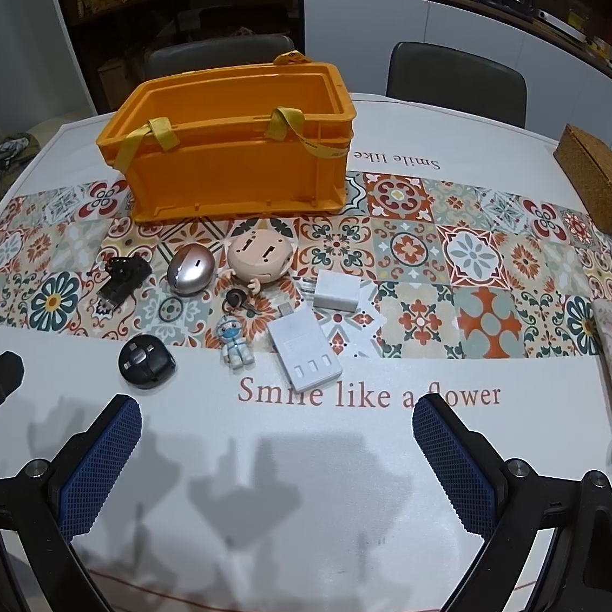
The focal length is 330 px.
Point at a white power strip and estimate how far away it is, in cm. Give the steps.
Location: (305, 350)
Edge pixels: (286, 315), (321, 385)
Size in pixels = sqrt((321 - 286)^2 + (385 - 315)^2) = 78 px
Physical size: about 7.7 cm
Depth = focal length * physical size / size in pixels = 330 * 7.7 / 78 = 32.6 cm
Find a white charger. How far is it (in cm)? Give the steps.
Location: (336, 291)
Edge pixels: (314, 288), (360, 296)
Size in pixels = sqrt((360 - 314)^2 + (296 - 288)^2) = 47 px
Physical size: about 4.7 cm
Depth = focal length * physical size / size in pixels = 330 * 4.7 / 47 = 33.0 cm
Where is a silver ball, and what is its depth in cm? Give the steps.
Location: (191, 268)
Edge pixels: (174, 293), (207, 248)
Size in pixels = sqrt((207 - 174)^2 + (293 - 248)^2) = 56 px
Physical size: about 6.2 cm
Depth = focal length * physical size / size in pixels = 330 * 6.2 / 56 = 36.5 cm
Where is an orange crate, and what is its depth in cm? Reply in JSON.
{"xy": [239, 179], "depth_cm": 38.2}
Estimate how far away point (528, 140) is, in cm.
54.5
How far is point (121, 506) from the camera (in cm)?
25.6
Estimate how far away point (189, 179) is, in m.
0.38
